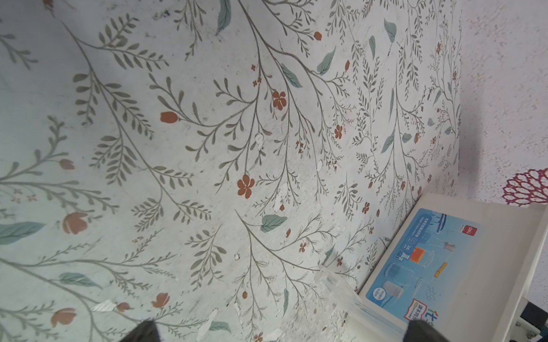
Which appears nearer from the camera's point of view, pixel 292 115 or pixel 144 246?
pixel 144 246

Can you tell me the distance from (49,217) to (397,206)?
16.92 inches

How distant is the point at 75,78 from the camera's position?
144 mm

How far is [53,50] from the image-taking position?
138 mm

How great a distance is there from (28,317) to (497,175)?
79.0 cm

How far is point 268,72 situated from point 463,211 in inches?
15.19

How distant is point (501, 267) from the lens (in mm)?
313

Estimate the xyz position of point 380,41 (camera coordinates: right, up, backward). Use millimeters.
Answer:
(124, 139, -301)

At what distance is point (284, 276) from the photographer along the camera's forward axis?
0.910ft

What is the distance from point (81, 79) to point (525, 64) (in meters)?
0.613

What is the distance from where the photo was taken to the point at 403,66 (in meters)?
0.342

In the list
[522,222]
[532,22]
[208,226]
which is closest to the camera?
[208,226]

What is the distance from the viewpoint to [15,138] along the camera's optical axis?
0.441 feet

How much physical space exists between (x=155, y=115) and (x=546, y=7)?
1.816 ft

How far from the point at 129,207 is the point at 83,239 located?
2.9cm

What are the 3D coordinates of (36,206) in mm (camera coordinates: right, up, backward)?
(-127, -18, -143)

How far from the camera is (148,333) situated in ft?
0.268

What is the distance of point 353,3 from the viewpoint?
0.858 feet

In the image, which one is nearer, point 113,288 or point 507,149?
point 113,288

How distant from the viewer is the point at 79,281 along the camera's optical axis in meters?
0.161

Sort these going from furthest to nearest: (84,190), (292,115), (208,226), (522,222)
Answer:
(522,222)
(292,115)
(208,226)
(84,190)

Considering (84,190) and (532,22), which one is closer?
(84,190)

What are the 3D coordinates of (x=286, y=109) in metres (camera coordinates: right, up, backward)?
(0.011, 0.051, -0.235)
